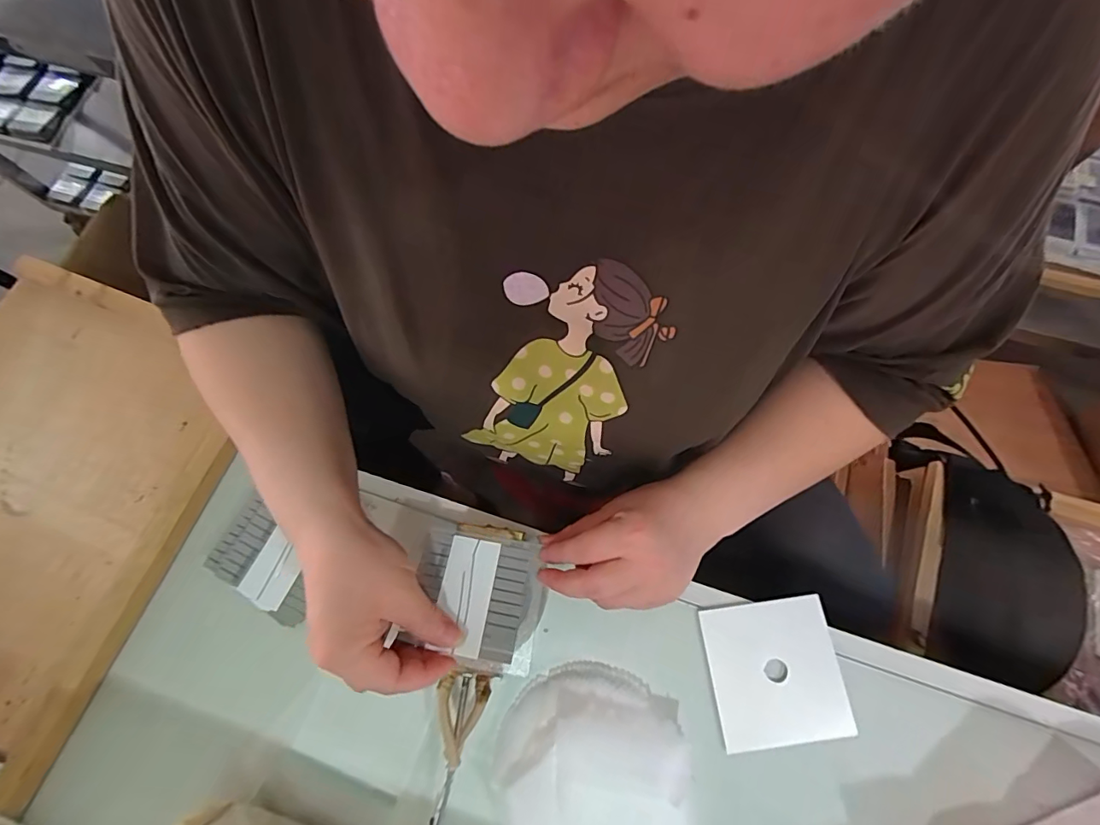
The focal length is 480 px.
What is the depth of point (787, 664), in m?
0.363
